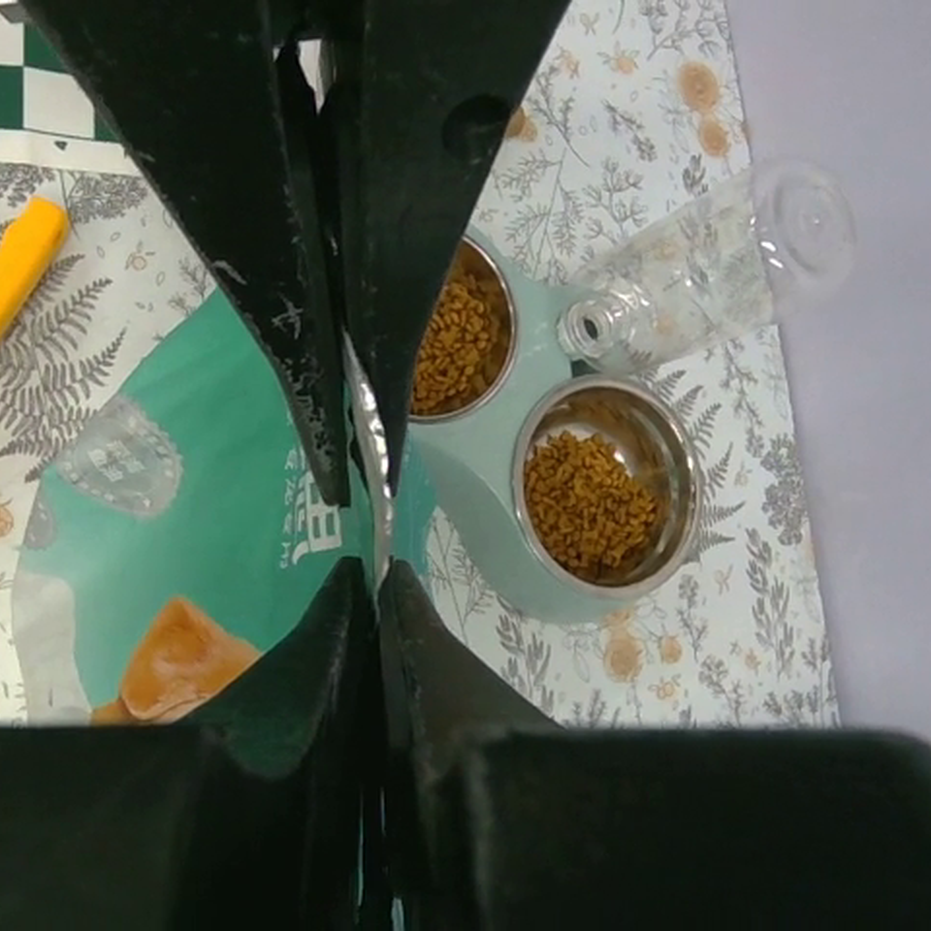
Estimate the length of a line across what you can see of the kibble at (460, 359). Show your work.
Actual size ≈ 8.7 cm
Opposite edges: (440, 414), (488, 283)
Size in pixels = √((488 − 440)² + (414 − 283)²) = 140 px
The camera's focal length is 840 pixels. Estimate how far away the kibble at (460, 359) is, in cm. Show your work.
Depth = focal length × actual size / size in pixels = 840 × 8.7 / 140 = 52.2 cm
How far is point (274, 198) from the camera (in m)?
0.096
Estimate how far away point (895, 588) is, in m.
0.564
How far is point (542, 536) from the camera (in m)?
0.518
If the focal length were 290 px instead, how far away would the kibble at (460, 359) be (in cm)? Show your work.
Depth = focal length × actual size / size in pixels = 290 × 8.7 / 140 = 18.0 cm
